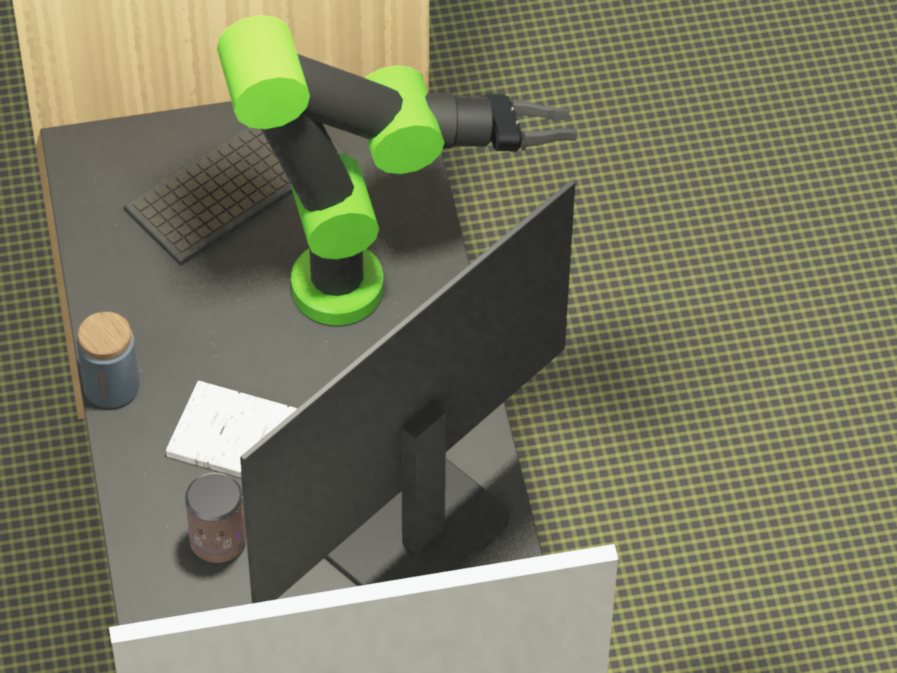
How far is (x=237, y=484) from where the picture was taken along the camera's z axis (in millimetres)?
4061

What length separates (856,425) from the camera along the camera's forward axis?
514.9 centimetres

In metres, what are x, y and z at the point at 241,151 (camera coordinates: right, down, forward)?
(-0.295, -0.264, 4.504)

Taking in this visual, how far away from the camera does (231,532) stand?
160.18 inches

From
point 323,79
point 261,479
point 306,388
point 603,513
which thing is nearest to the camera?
point 261,479

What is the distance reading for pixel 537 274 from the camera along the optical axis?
395.6 centimetres

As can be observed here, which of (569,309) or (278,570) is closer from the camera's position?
(278,570)

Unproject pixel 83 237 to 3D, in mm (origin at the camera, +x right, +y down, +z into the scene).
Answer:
(-513, -139, 4433)

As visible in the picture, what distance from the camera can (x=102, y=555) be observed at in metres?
4.99

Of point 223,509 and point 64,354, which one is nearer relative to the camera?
point 223,509

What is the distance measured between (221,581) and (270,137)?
58.0cm

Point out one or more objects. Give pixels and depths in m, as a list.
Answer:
- jar [108,360]: 4.173 m
- monitor [401,421]: 3.905 m

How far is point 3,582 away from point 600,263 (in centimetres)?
114.9

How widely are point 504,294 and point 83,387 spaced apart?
26.54 inches

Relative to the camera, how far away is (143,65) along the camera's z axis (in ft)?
14.70

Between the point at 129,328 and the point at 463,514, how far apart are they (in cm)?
50.7

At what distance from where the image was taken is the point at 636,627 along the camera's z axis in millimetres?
4924

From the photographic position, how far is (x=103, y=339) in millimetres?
4173
